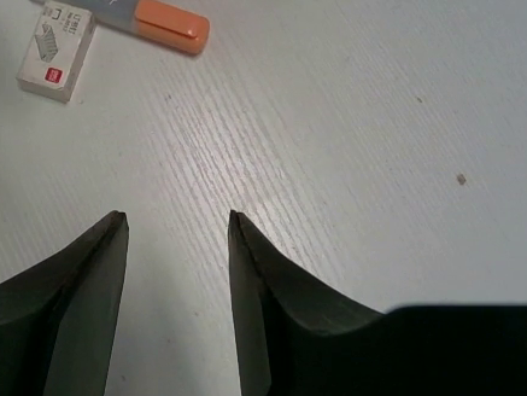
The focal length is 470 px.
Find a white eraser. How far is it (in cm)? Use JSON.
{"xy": [53, 62], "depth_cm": 27.8}
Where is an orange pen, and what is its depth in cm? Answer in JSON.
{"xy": [160, 22], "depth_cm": 28.5}
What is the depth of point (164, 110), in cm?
29.1
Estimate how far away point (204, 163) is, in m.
0.286
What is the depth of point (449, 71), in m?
0.304
